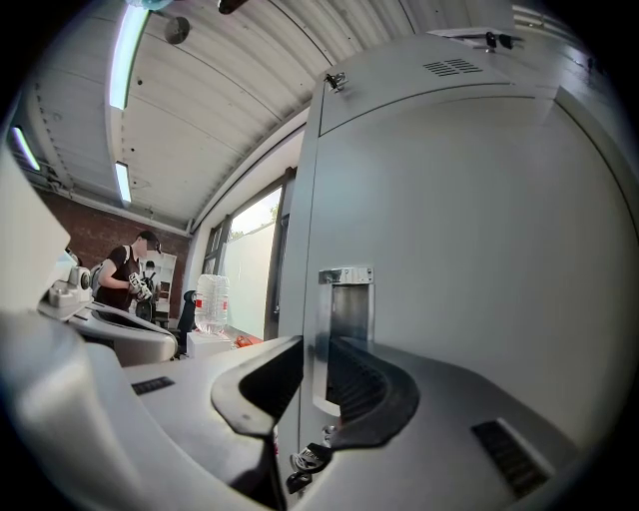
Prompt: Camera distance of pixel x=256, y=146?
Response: 55.5 in

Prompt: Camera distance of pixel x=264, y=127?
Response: 49.7 in

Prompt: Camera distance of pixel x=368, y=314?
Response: 3.8 in

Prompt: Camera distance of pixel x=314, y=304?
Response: 4.5 in

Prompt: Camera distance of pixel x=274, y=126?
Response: 49.7 in

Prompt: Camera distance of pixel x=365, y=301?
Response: 3.9 in

